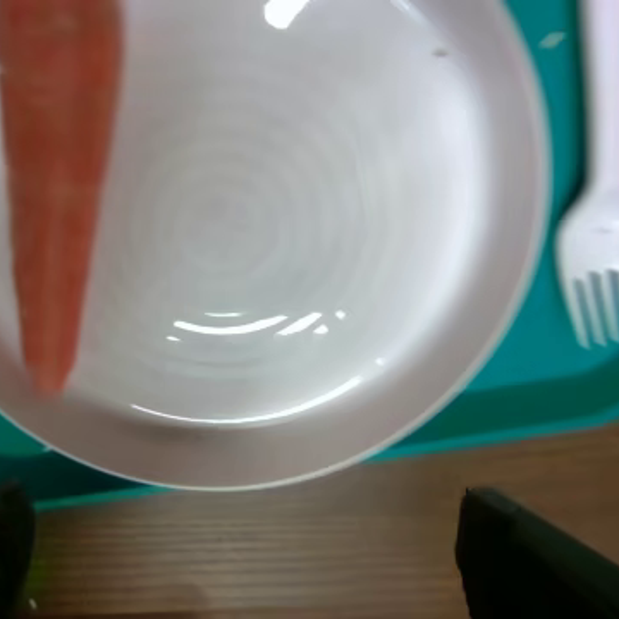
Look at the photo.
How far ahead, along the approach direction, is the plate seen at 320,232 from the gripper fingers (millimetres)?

102 millimetres.

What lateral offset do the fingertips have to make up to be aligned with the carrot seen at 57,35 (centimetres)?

5.0 centimetres to the left, more or less.

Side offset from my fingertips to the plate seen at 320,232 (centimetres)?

Just about 2.4 centimetres to the right.

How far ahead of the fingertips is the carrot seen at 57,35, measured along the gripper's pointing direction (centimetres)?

About 9.4 centimetres along the axis.

